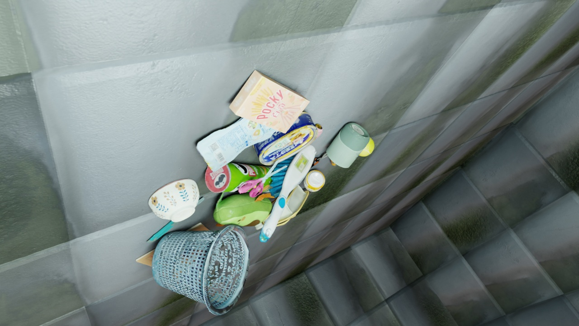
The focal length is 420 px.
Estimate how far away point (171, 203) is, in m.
0.90
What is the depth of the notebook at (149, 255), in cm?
124.1
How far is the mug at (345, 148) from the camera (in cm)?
116.5
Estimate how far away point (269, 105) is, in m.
0.77
